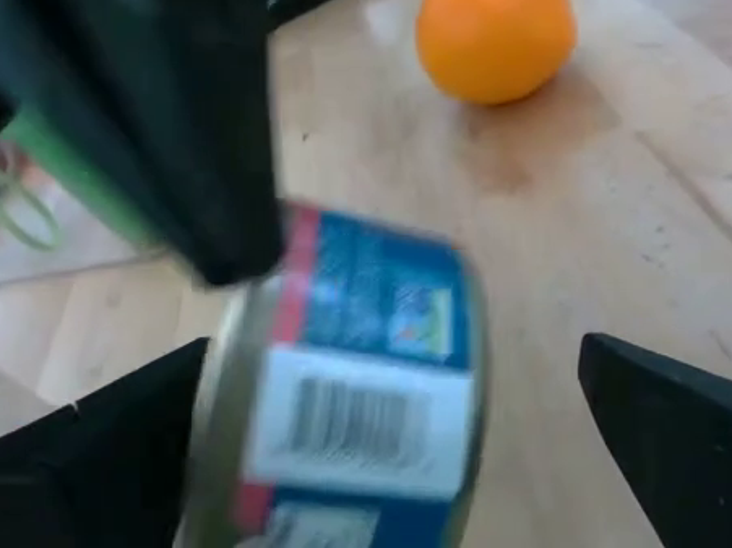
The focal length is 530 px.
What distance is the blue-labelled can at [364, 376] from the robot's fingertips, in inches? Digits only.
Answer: 1.3
